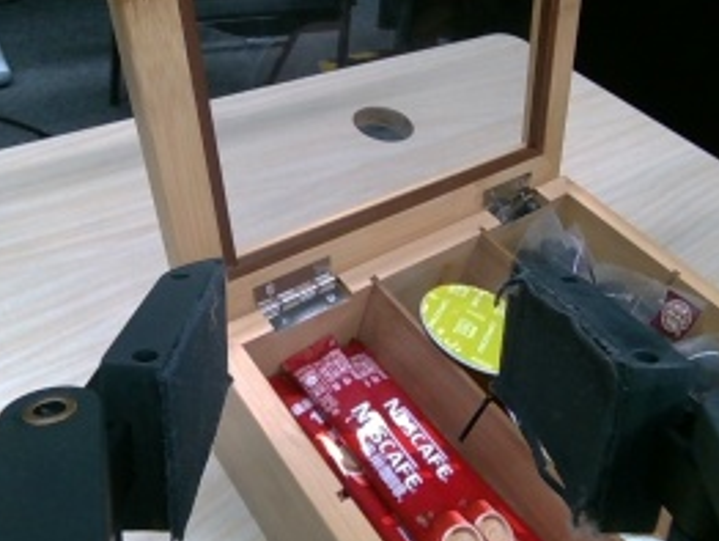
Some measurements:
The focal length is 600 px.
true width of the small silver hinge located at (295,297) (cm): 2.0
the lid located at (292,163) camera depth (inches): 9.3
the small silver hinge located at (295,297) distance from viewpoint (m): 0.247
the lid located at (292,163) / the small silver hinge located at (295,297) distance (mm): 55
